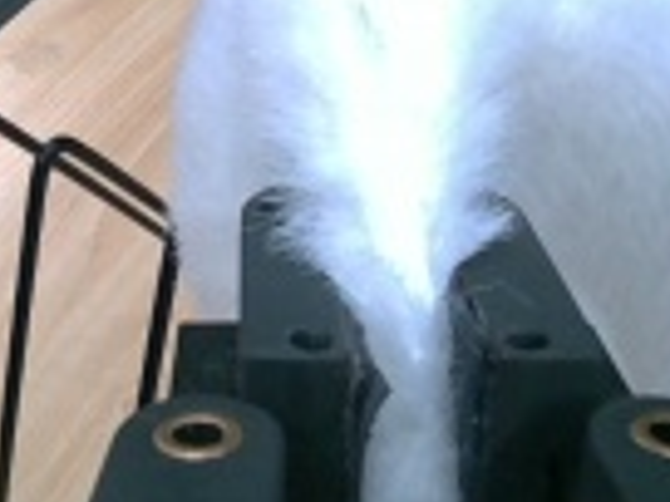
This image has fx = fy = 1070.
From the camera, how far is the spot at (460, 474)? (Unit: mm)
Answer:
88 mm
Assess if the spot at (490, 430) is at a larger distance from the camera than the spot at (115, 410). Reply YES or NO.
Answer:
NO
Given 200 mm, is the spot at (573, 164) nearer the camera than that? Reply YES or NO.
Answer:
YES
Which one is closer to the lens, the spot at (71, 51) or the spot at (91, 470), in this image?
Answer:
the spot at (91, 470)
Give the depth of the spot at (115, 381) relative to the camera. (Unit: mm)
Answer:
372 mm
